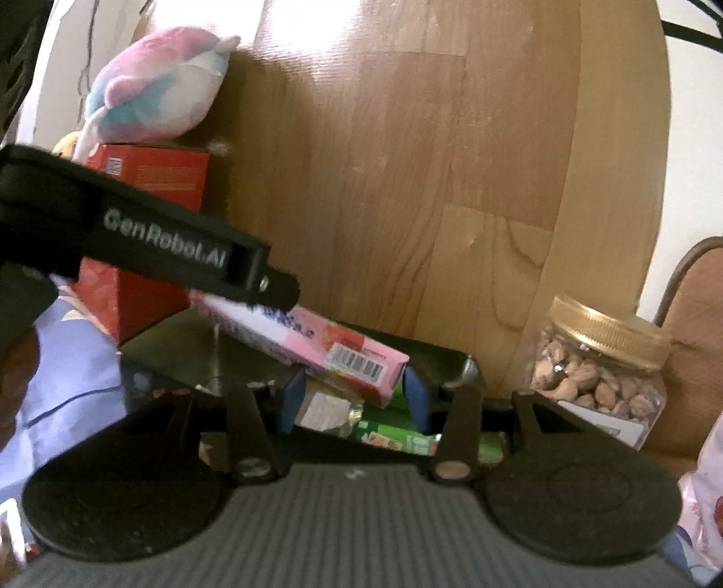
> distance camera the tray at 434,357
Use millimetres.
Close to 240 millimetres.
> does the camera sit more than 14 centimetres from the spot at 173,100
yes
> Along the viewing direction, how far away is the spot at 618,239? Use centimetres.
19.0 centimetres, roughly.
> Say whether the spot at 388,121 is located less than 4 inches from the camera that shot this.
no
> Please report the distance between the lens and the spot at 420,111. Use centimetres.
Around 23.1 centimetres.
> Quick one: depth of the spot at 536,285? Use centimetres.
About 22.8 centimetres from the camera.
